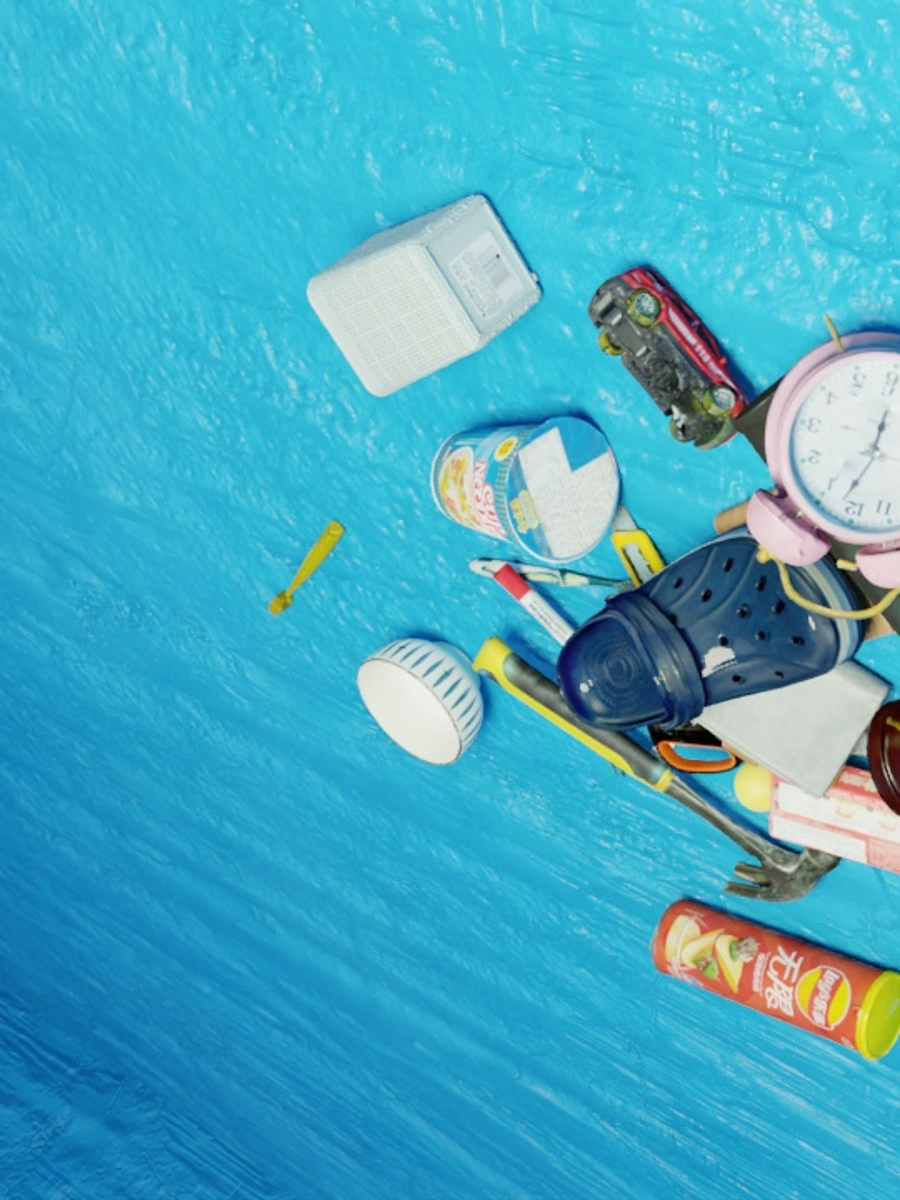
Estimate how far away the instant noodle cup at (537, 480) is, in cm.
106.1
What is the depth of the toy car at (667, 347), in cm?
92.3
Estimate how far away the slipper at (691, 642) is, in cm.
98.8
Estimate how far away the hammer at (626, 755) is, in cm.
121.9
